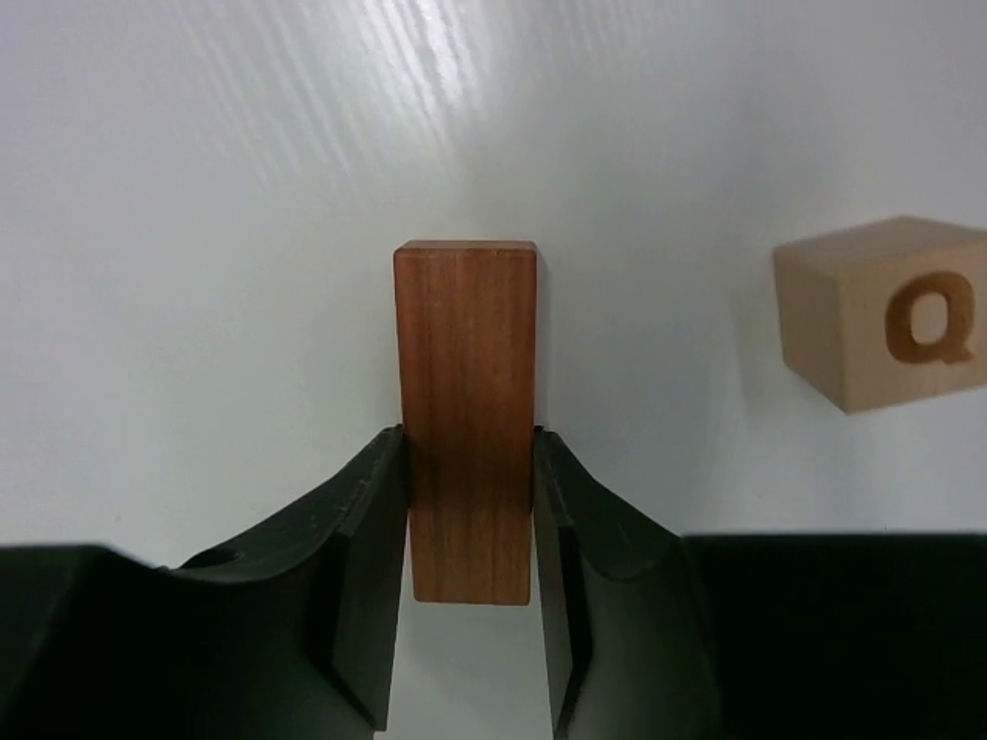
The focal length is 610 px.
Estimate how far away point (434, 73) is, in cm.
12.3
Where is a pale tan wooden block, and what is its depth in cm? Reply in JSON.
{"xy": [882, 301], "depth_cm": 10.9}
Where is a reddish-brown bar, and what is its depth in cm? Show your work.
Position in the image: (464, 293)
Opposite edges: (404, 423), (532, 423)
Span in the image = 532 − 404 = 128 px
Actual span ≈ 2.8 cm
Distance from the camera = focal length × actual span ÷ span in the image = 610 × 2.8 ÷ 128 = 13.3 cm
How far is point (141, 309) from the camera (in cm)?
14.3
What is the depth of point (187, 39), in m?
0.123
